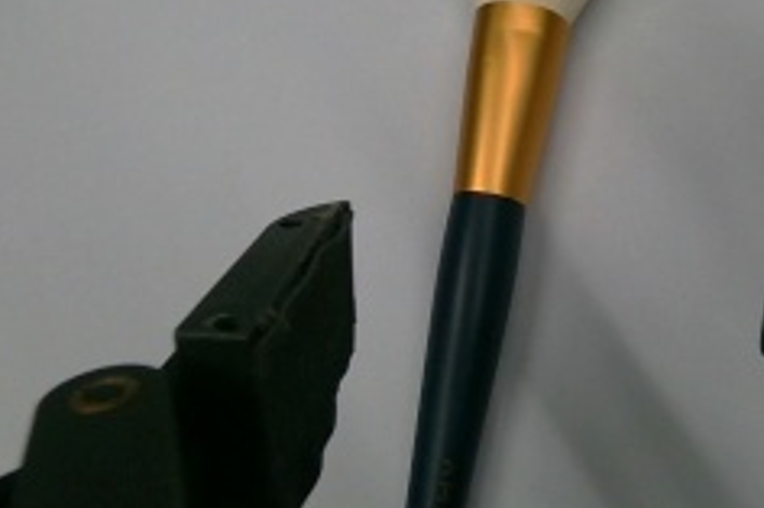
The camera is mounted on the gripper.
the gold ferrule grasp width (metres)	0.02
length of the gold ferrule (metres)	0.04
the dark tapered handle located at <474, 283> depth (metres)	0.15
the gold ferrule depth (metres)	0.16
